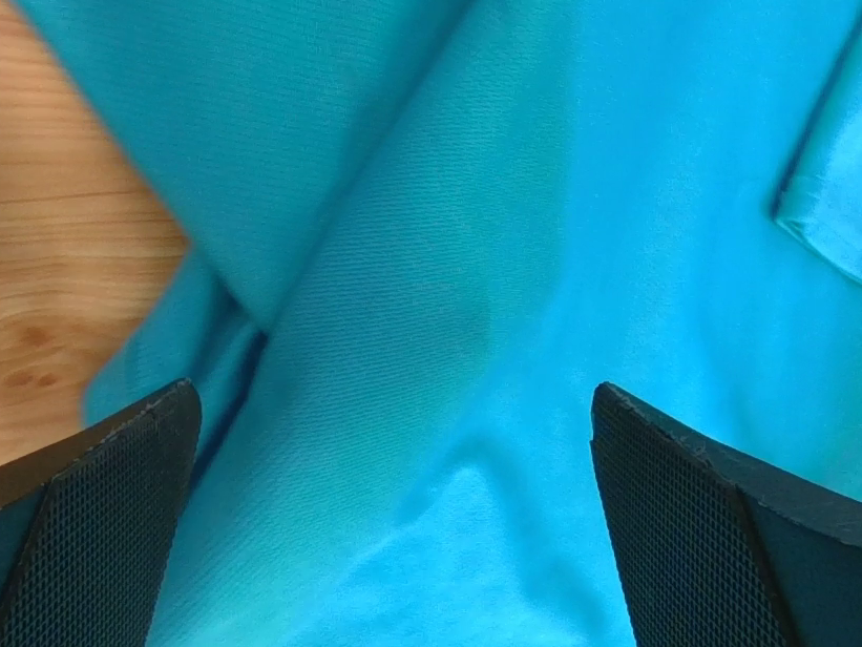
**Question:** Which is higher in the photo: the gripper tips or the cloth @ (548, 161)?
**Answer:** the cloth @ (548, 161)

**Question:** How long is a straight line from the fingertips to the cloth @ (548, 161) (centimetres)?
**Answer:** 8.5 centimetres

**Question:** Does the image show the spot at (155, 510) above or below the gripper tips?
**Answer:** below

